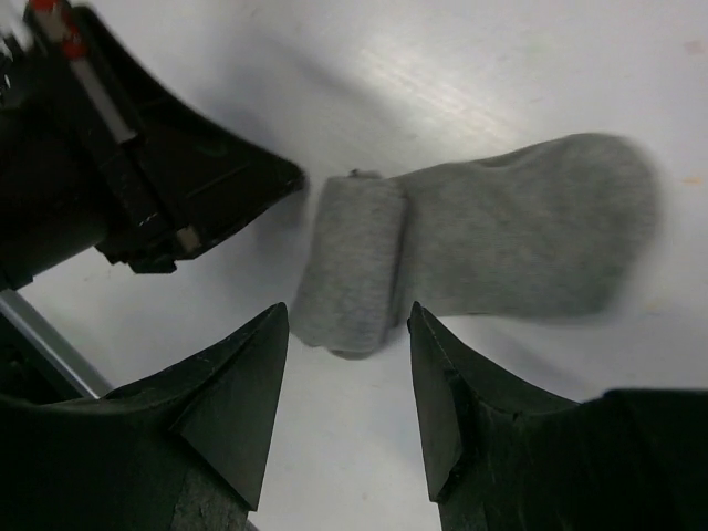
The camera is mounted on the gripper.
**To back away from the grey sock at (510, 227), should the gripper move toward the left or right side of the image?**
left

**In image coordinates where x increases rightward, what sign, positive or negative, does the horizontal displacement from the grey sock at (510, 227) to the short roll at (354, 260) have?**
negative

